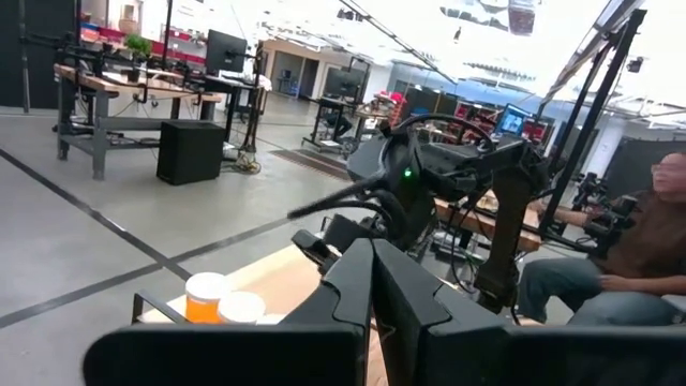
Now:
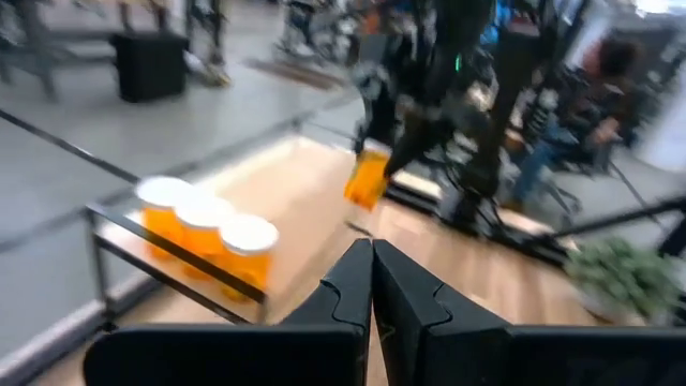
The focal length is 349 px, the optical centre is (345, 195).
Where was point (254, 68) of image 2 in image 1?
[283, 157]
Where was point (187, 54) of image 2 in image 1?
[224, 143]
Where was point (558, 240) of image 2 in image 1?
hidden
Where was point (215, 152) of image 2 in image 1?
[238, 234]
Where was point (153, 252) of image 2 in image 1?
hidden
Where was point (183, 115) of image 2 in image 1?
[213, 196]
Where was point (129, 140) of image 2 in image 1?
[159, 217]
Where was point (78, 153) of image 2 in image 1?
[110, 227]
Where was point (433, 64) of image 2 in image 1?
moved
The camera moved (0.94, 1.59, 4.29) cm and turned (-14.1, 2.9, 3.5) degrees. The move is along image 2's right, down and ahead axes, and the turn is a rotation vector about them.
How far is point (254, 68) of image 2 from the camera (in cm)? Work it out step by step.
Match in image 1: (283, 157)
Lens distortion: small
Corrected for the turn = (283, 157) rotated by (14.1, -2.9, -3.5) degrees = (255, 70)
Parallax in y = 70 − 68 = 2 px, too small to triangulate
Depth ≈ 495.3 cm
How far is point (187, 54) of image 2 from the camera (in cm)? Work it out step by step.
Match in image 1: (224, 143)
Lens distortion: small
Corrected for the turn = (224, 143) rotated by (14.1, -2.9, -3.5) degrees = (189, 57)
Parallax in y = 57 − 54 = 3 px, too small to triangulate
Depth ≈ 334.8 cm
